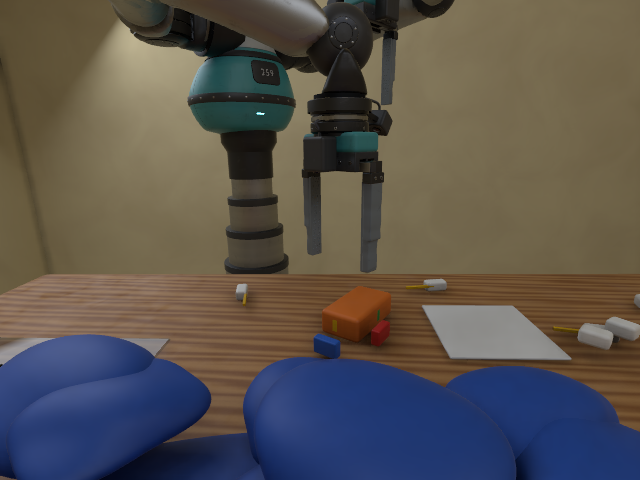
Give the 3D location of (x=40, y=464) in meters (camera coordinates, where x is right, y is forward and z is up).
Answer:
(-0.130, 0.163, -0.104)

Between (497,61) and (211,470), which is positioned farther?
(497,61)

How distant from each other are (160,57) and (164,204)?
0.81 m

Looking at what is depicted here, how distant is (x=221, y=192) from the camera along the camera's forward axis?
2.11 m

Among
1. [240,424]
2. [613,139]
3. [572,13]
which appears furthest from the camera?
[613,139]

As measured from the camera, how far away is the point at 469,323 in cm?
42.1

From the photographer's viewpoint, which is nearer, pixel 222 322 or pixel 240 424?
pixel 240 424

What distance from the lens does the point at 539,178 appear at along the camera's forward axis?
202.1 cm

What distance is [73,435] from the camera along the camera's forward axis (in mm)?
173

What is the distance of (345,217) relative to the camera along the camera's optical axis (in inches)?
83.47

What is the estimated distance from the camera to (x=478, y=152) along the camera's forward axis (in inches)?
78.55

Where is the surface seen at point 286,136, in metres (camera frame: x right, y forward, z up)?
(-0.191, 2.009, 0.591)

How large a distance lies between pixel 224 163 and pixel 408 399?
205.2 centimetres

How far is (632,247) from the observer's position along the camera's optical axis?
210.7cm

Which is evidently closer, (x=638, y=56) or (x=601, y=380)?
(x=601, y=380)

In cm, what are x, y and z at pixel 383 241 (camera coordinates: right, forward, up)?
(38.8, 215.1, -0.9)

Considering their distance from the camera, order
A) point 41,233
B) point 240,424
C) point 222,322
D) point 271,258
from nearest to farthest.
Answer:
point 240,424
point 222,322
point 271,258
point 41,233

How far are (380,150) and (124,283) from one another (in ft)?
5.54

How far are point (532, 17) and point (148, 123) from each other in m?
2.14

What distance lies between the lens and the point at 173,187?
6.920 ft

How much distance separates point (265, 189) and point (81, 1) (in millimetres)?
1933

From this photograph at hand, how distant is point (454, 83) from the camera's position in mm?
1906
